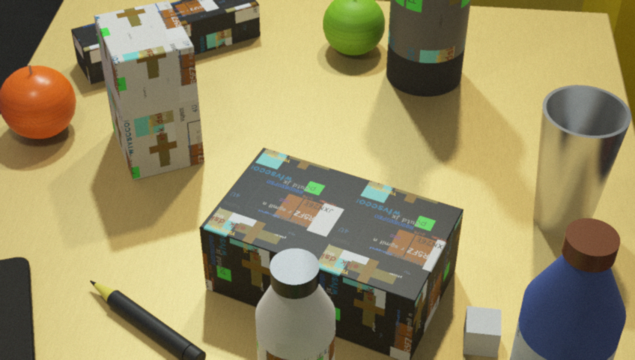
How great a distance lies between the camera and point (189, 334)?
2.420 feet

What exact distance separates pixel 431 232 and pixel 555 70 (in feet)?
1.15

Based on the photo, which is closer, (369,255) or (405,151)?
(369,255)

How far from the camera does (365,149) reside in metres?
0.90

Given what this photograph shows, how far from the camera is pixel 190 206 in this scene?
84.2 centimetres

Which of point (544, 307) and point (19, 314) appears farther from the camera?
point (19, 314)

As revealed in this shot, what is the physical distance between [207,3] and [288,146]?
0.675ft

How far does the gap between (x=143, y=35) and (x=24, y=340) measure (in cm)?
26.5

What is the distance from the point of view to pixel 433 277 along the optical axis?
71.0 centimetres

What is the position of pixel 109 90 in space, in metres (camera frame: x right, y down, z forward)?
(-0.184, -0.079, 0.865)

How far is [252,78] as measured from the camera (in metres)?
0.98

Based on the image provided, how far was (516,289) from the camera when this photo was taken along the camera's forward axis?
30.42 inches

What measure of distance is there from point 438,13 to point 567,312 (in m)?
0.41

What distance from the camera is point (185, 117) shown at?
845 millimetres

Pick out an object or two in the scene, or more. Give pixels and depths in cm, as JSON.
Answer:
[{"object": "box", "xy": [151, 88], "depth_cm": 81.3}, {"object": "bottle", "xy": [295, 311], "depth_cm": 59.6}]

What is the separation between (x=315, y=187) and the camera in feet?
2.49

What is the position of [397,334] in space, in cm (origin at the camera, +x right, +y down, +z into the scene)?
(5.7, 11.1, 70.3)
